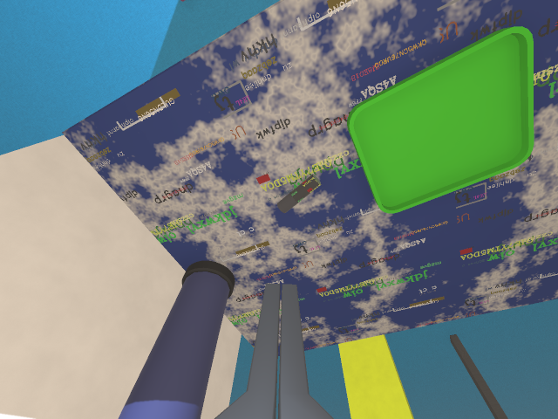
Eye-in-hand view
Depth aside, aligning with the tray at pixel (449, 122) needs a move of 0.19 metres to the right and 0.03 metres up.
In camera coordinates, the battery at pixel (299, 193) has a depth of 0.32 metres.
With the gripper as reference, the battery at pixel (299, 193) sits to the right.
Moving straight along its axis, the tool tip reaches the level of the tray at pixel (449, 122) after 0.23 metres.
